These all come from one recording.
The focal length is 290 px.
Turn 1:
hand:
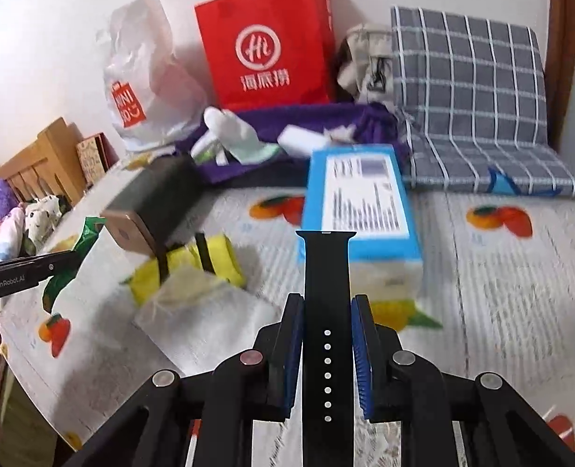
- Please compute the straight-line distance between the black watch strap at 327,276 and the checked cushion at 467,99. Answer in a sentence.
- In the real scene, the black watch strap at 327,276 and the checked cushion at 467,99 are separated by 39.4 centimetres, point to point.
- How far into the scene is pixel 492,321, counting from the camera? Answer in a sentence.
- Along the camera's viewing axis, pixel 492,321 is 18.0 centimetres out.
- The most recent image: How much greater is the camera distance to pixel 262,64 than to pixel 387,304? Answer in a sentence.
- The camera's distance to pixel 262,64 is greater than its distance to pixel 387,304 by 23.6 centimetres.
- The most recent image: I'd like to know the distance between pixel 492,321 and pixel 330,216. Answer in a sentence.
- The straight-line distance between pixel 492,321 and pixel 330,216 is 15.9 centimetres.
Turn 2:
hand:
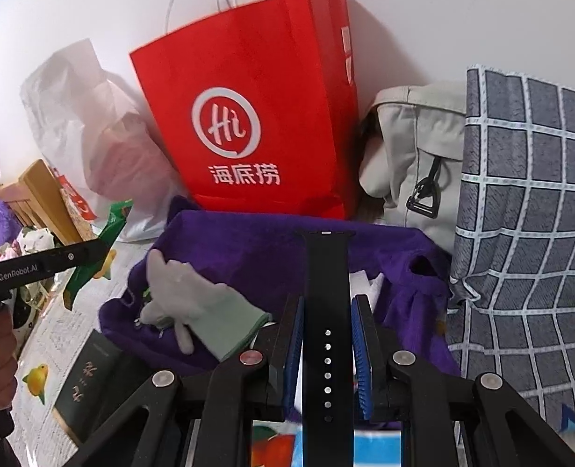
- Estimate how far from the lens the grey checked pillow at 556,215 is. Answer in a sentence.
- The grey checked pillow at 556,215 sits 15.6 centimetres from the camera.
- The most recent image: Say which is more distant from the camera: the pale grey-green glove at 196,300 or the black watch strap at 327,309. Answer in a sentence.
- Of the pair the pale grey-green glove at 196,300 and the black watch strap at 327,309, the one farther out is the pale grey-green glove.
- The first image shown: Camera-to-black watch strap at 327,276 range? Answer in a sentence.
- Along the camera's viewing axis, the black watch strap at 327,276 is 11.9 centimetres out.
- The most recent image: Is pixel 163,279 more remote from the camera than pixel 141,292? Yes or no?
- no
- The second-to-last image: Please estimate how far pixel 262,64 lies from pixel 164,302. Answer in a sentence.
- A string stretched from pixel 262,64 to pixel 164,302 would measure 42.9 centimetres.
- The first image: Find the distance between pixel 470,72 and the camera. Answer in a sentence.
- Seen from the camera, pixel 470,72 lies at a depth of 31.5 centimetres.
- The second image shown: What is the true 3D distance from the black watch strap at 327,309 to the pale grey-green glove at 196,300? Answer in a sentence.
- The distance of the black watch strap at 327,309 from the pale grey-green glove at 196,300 is about 18.9 centimetres.
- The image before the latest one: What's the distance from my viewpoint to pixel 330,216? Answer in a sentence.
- The picture puts pixel 330,216 at a depth of 22.2 centimetres.
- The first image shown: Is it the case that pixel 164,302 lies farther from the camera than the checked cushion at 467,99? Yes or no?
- no
